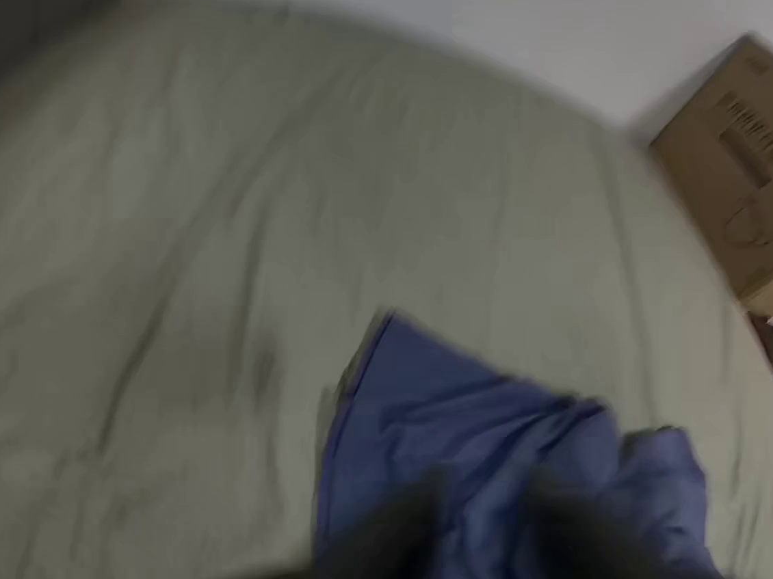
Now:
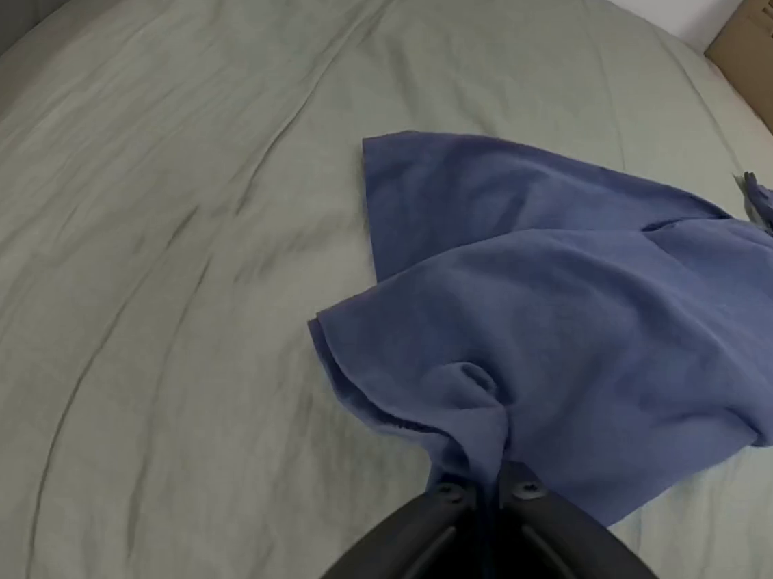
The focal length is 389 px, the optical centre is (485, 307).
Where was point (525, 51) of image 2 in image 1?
[412, 208]
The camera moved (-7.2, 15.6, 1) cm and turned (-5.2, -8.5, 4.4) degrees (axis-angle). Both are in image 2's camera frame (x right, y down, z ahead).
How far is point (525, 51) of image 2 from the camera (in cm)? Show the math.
Match in image 1: (412, 208)
Lens distortion: too large to triangulate
Depth ~ 37.7 cm
